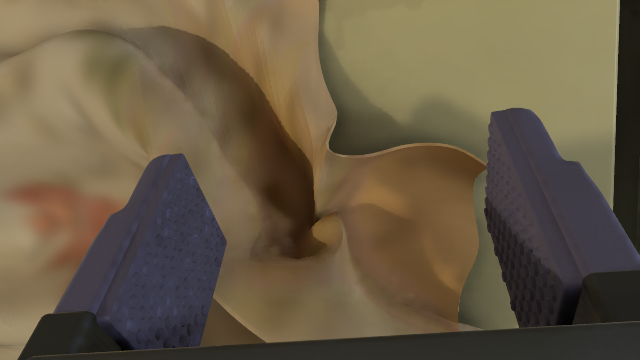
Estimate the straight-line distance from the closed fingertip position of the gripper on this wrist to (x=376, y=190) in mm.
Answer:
81

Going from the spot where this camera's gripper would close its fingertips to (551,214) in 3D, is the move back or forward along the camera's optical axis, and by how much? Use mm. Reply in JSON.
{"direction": "back", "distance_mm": 46}

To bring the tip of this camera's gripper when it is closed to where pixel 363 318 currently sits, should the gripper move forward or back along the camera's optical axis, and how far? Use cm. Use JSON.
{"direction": "forward", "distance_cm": 3.0}

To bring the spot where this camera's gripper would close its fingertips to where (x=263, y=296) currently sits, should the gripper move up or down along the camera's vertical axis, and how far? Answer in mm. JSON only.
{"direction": "down", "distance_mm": 39}

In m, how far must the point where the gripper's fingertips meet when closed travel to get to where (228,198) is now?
0.06

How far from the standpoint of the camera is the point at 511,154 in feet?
0.33

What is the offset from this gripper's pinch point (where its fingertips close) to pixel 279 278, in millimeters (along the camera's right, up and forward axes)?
(-20, -34, 33)

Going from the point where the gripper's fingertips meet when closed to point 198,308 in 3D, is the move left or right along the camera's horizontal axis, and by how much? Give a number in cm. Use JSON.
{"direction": "left", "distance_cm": 3.9}

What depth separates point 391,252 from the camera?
0.20 meters

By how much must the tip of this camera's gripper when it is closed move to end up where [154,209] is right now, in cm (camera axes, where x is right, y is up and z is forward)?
(-4.5, -0.5, -2.2)

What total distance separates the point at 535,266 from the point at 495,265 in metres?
0.13

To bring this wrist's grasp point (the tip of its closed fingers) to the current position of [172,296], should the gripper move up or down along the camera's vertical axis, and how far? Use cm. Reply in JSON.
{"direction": "down", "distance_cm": 2.6}

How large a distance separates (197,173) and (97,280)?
7.6cm

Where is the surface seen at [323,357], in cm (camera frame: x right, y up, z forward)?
(0.0, -2.5, 6.5)

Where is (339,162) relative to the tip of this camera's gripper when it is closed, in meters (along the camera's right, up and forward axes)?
(0.002, 0.008, 0.046)

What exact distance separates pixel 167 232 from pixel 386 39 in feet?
0.46

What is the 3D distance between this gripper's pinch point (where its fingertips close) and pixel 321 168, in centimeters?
4.9

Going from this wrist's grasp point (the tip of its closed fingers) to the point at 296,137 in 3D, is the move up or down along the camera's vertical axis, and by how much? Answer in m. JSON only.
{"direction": "up", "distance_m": 0.020}

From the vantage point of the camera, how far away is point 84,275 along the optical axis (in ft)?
0.32

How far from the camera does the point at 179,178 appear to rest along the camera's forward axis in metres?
0.12
